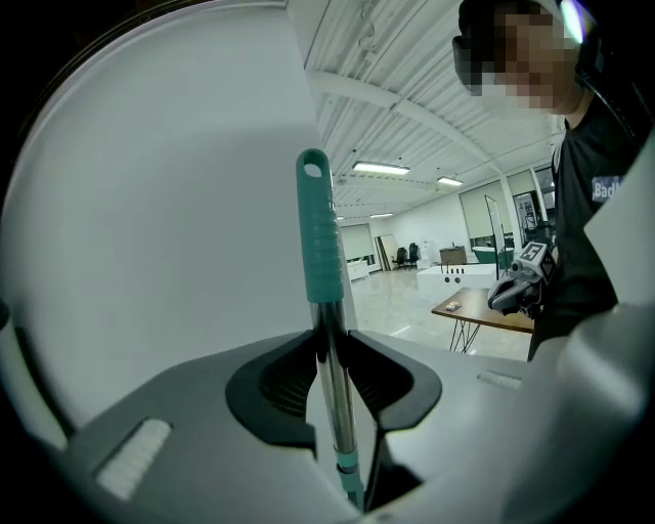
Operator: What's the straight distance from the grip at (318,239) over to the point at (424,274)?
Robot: 11.3ft
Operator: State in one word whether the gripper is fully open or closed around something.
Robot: Closed
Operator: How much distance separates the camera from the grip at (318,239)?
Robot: 0.3ft
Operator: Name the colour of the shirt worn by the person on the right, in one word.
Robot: Black
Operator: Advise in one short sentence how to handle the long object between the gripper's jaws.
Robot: Hold it firmly around the shaft and keep its long end clear of nearby people and surfaces.
